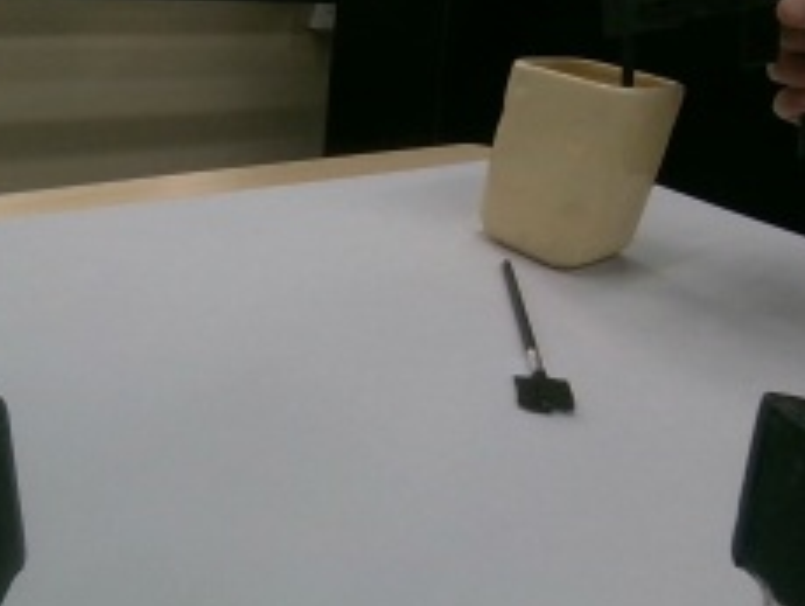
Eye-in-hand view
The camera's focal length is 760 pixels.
Measured across, the beige cup @ <586, 124> comes to 9.9 cm.
From the lens, the beige cup @ <586, 124> is about 42.3 cm away.
